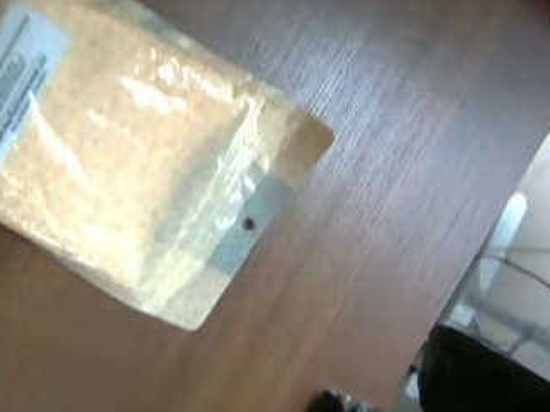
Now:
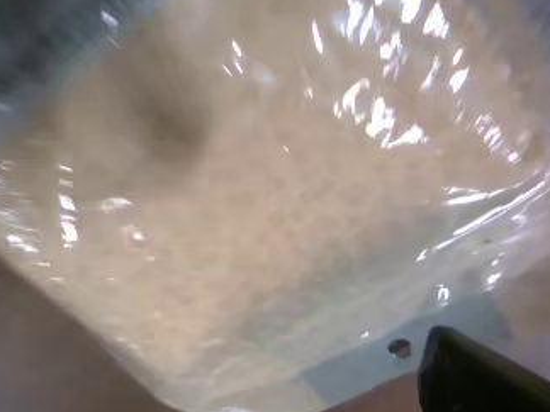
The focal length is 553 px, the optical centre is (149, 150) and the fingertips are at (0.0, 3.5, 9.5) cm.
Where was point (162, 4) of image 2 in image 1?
[49, 84]
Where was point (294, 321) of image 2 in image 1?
[179, 221]
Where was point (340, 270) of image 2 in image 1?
[185, 183]
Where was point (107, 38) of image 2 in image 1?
[34, 103]
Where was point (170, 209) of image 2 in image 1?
[91, 175]
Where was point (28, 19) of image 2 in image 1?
[2, 107]
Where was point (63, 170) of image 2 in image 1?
[34, 169]
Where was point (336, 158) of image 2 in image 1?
[152, 126]
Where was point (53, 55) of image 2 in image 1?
[15, 117]
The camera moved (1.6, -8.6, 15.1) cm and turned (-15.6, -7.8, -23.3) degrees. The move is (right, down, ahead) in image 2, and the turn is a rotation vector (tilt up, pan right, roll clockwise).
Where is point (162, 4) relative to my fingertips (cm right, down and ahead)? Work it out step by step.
In image 1: (49, 84)
Lens distortion: small
With the camera's turn undone = (49, 84) rotated by (15.6, 7.8, 23.3) degrees = (187, -94)
Disparity in y = -94 - 4 = -98 px
Pixels from centre = -94 - 150 = -244 px
Depth = (focal length * move down - pixels from centre * move ahead) / disparity = (553 * (-8.6) - (-244) * 15.1) / (-98) = (-4755.8 - (-3684.4)) / (-98) = -1071.4 / (-98) = 10.9 cm
Right of the camera = (x - centre x) * depth / focal length = (162 - 149) * 10.9 / 553 = 0.3 cm
Down from the camera = (y - centre y) * depth / focal length = (4 - 150) * 10.9 / 553 = -2.9 cm
Offset = (right, down, depth) - fingertips = (0.3, -2.9, 10.9) - (0.0, 3.5, 9.5) = (0.3, -6.4, 1.4) cm
Would closing now pinch that exact spot? no
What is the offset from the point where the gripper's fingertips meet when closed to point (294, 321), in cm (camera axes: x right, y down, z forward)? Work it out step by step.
In image 1: (179, 221)
Lens distortion: small
With the camera's turn undone = (179, 221) rotated by (15.6, 7.8, 23.3) degrees = (253, 95)
Disparity in y = 95 - 321 = -226 px
Pixels from centre = 95 - 150 = -55 px
Depth = (focal length * move down - pixels from centre * move ahead) / disparity = (553 * (-8.6) - (-55) * 15.1) / (-226) = (-4755.8 - (-830.5)) / (-226) = -3925.3 / (-226) = 17.4 cm
Right of the camera = (x - centre x) * depth / focal length = (294 - 149) * 17.4 / 553 = 4.6 cm
Down from the camera = (y - centre y) * depth / focal length = (321 - 150) * 17.4 / 553 = 5.4 cm
Offset = (right, down, depth) - fingertips = (4.6, 5.4, 17.4) - (0.0, 3.5, 9.5) = (4.6, 1.9, 7.9) cm
Would closing now pinch that exact spot? no
